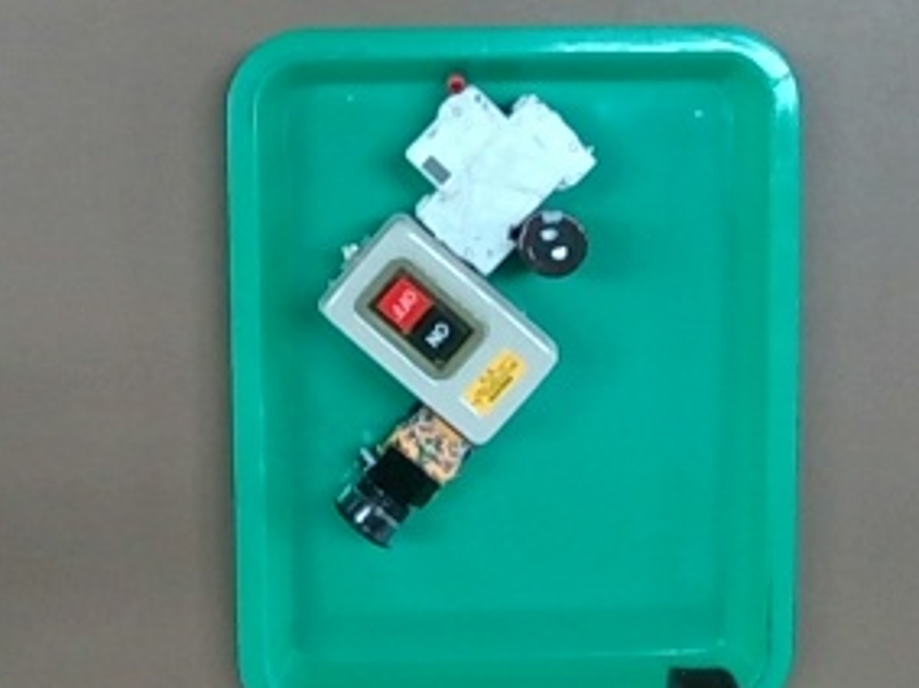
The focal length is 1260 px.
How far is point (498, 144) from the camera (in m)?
0.568
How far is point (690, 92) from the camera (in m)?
0.600
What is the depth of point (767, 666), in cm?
59.9
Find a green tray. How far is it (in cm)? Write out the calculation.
Pixel: (612, 546)
Edge pixels: (235, 379), (797, 379)
Size in the image = 797 - 235 = 562 px
Real size ≈ 26.2 cm
Depth = focal length · real size / size in the image = 1260 · 26.2 / 562 = 58.7 cm
